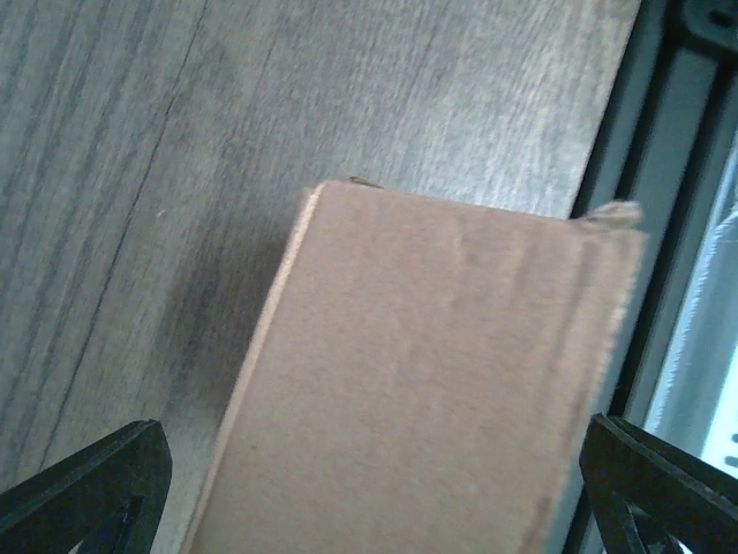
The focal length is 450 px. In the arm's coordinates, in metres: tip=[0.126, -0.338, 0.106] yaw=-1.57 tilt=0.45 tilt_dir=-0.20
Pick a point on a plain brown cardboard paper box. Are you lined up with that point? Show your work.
Plain brown cardboard paper box: at (408, 412)
Going straight down, the gripper lands at: (376, 445)
Offset right in the image: about 0.002 m
Offset up in the image: about 0.015 m
Image right, in the arm's axes = (cos(yaw), sin(yaw)) = (cos(-1.57), sin(-1.57)) = (0.001, -1.000)
Image up, in the arm's axes = (-sin(yaw), cos(yaw)) = (1.000, 0.001)
Move = offset right * image right + offset up * image up = 0.002 * (0.001, -1.000) + 0.015 * (1.000, 0.001) = (0.015, -0.002) m
New position = tip + move = (0.126, -0.338) + (0.015, -0.002) = (0.141, -0.340) m
Length of the move = sqrt(0.015^2 + (-0.002)^2) = 0.015 m
Lined up (within 0.02 m)? 0.015 < 0.02, so yes
